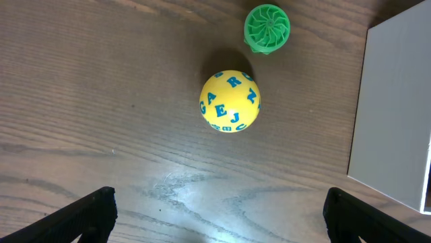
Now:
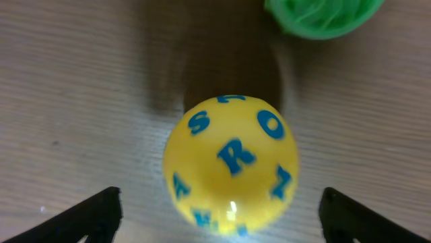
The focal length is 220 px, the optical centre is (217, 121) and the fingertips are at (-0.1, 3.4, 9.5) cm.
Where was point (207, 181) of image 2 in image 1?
[223, 90]
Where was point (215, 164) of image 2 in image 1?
[226, 84]
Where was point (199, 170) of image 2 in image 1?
[219, 87]
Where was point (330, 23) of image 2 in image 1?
[269, 45]
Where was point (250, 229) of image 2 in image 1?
[239, 114]
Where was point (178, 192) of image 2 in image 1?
[209, 100]
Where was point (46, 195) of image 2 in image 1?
[118, 141]
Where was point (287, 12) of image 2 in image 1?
[252, 40]
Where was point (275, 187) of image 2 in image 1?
[249, 95]
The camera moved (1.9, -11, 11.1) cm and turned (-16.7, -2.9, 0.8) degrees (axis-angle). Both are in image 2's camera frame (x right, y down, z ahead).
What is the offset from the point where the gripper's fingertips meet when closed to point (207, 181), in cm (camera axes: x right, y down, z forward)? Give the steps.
In image 1: (223, 90)
Lens distortion: small
Without the rotation = (223, 90) rotated by (16.7, 2.9, -0.8) degrees = (234, 19)
Shift in y = 19 - 181 = -162 px
Pixels from centre = 19 - 121 = -102 px
Depth = (focal length * move down - pixels from centre * move ahead) / shift = (220 * (-11) - (-102) * 11.1) / (-162) = (-2420 - (-1132.2)) / (-162) = -1287.8 / (-162) = 7.9 cm
Right of the camera = (x - centre x) * depth / focal length = (207 - 217) * 7.9 / 220 = -0.4 cm
Down from the camera = (y - centre y) * depth / focal length = (181 - 121) * 7.9 / 220 = 2.2 cm
From the fingertips = (right, down, depth) - fingertips = (-0.4, 2.2, 7.9) - (-0.1, 3.4, 9.5) = (-0.3, -1.2, -1.6) cm
Would the fingertips close on that exact spot? maybe
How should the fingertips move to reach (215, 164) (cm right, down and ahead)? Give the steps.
In image 1: (226, 84)
Lens distortion: small
Without the rotation = (226, 84) rotated by (16.7, 2.9, -0.8) degrees = (238, 12)
Shift in y = 12 - 164 = -152 px
Pixels from centre = 12 - 121 = -109 px
Depth = (focal length * move down - pixels from centre * move ahead) / shift = (220 * (-11) - (-109) * 11.1) / (-152) = (-2420 - (-1209.9)) / (-152) = -1210.1 / (-152) = 8.0 cm
Right of the camera = (x - centre x) * depth / focal length = (215 - 217) * 8.0 / 220 = -0.1 cm
Down from the camera = (y - centre y) * depth / focal length = (164 - 121) * 8.0 / 220 = 1.6 cm
From the fingertips = (right, down, depth) - fingertips = (-0.1, 1.6, 8.0) - (-0.1, 3.4, 9.5) = (0.0, -1.8, -1.5) cm
Would the fingertips close on that exact spot? no
